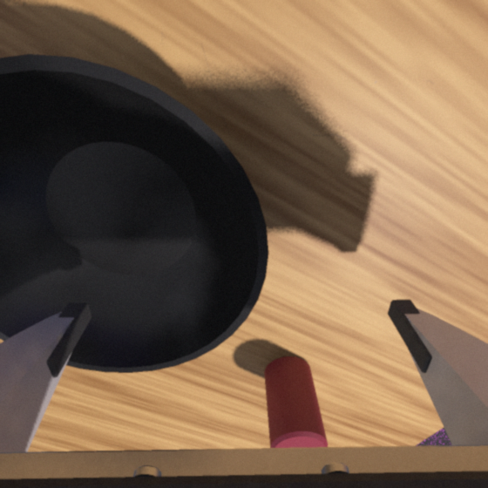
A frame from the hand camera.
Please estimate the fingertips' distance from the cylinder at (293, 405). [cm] approx. 6.1 centimeters
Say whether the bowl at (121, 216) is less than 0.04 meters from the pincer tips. no
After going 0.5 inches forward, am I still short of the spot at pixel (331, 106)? yes
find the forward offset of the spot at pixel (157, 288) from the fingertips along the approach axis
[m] approx. 0.020 meters
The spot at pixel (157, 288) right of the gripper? no
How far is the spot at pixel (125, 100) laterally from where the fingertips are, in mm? 30 millimeters left
